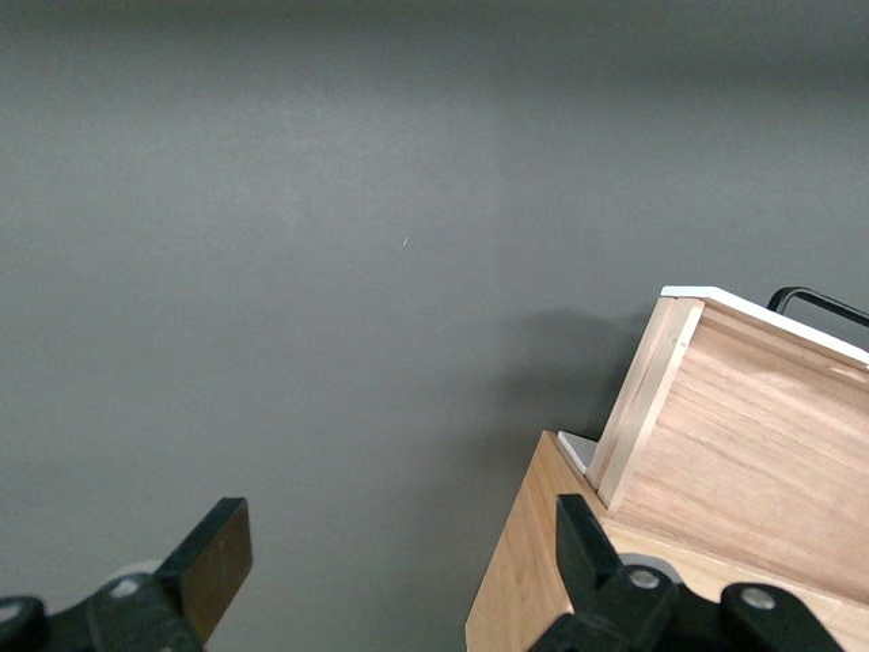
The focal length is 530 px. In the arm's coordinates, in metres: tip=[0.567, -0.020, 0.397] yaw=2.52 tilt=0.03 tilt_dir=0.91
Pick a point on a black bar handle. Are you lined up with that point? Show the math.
Black bar handle: pixel (780, 299)
Going straight down, the gripper lands at: (430, 345)
Gap right in the image ≈ 0.286 m
Gap up in the image ≈ 0.051 m
Image right, in the arm's axes = (cos(yaw), sin(yaw)) = (cos(2.52), sin(2.52)) = (-0.813, 0.582)
Image up, in the arm's axes = (-sin(yaw), cos(yaw)) = (-0.582, -0.813)
Move = gap right × image right + gap up × image up = 0.286 × (-0.813, 0.582) + 0.051 × (-0.582, -0.813) = (-0.262, 0.125) m
New position = tip + move = (0.567, -0.020) + (-0.262, 0.125) = (0.305, 0.105) m
Length of the move = √((-0.262)² + 0.125²) = 0.290 m
Lined up (within 0.02 m)? 0.290 ≥ 0.02, so no
